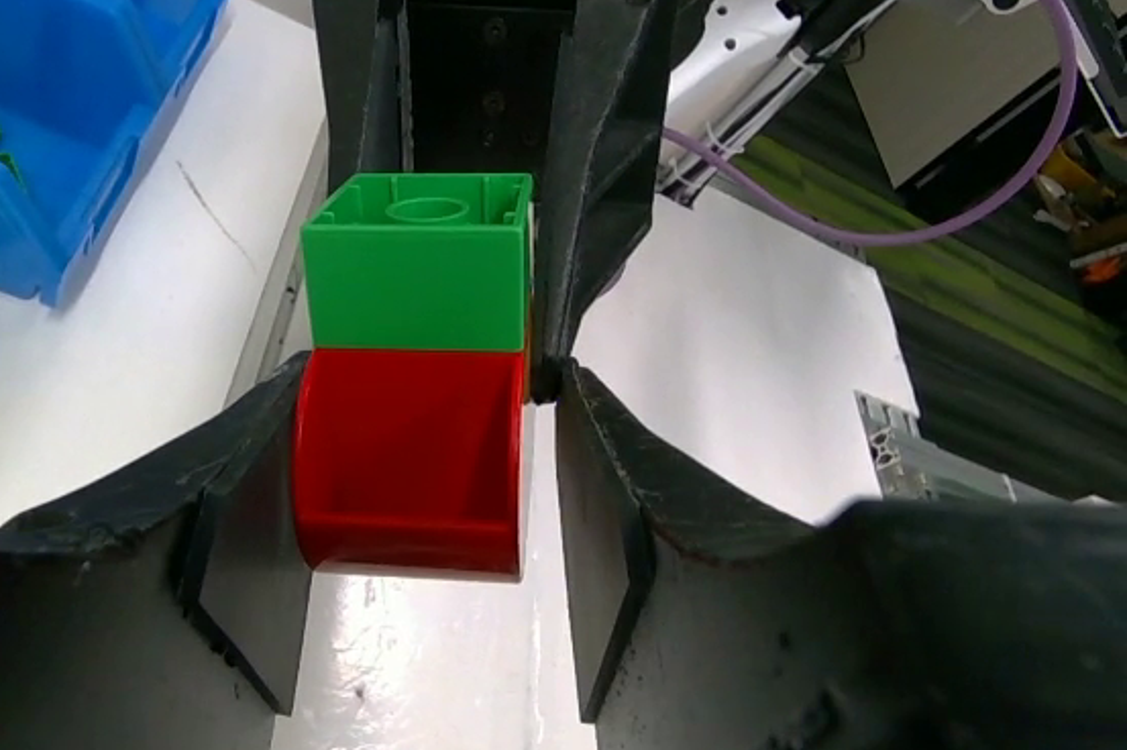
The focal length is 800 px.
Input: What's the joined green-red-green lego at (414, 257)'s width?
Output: ~3.1 cm
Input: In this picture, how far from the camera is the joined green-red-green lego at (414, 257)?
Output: ~11.2 cm
